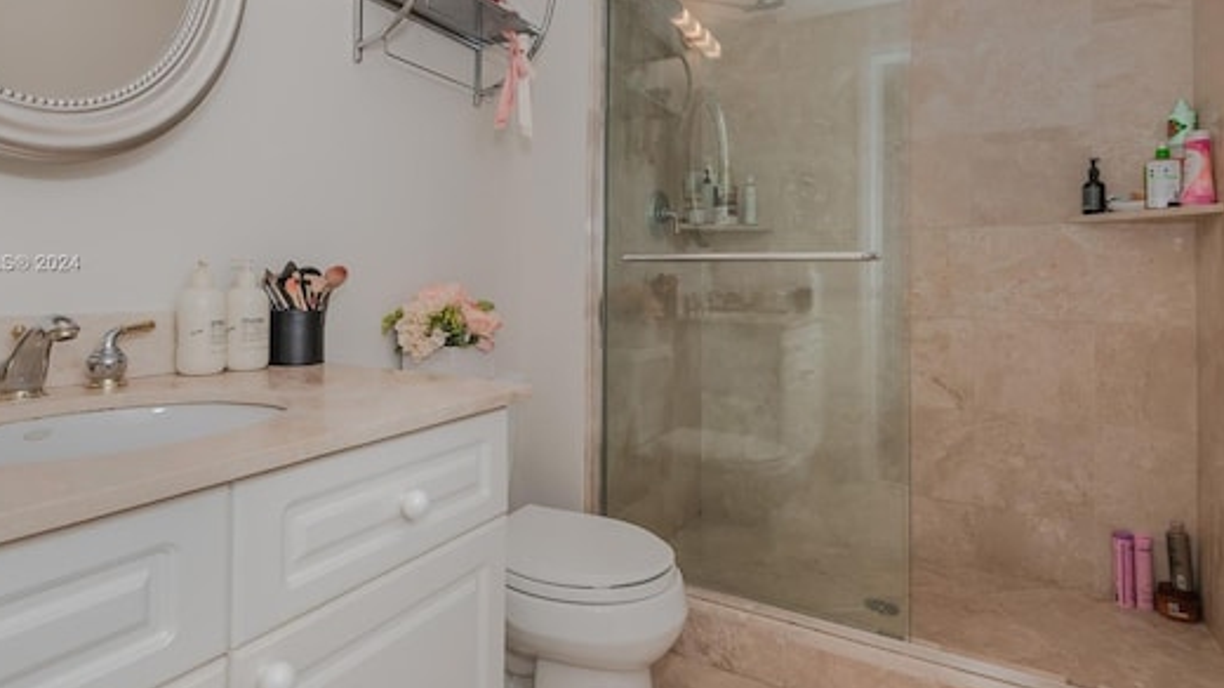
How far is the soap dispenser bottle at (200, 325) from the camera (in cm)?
108.8
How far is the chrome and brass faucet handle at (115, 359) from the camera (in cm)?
97.8
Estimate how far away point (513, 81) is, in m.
1.70
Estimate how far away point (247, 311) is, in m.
1.15
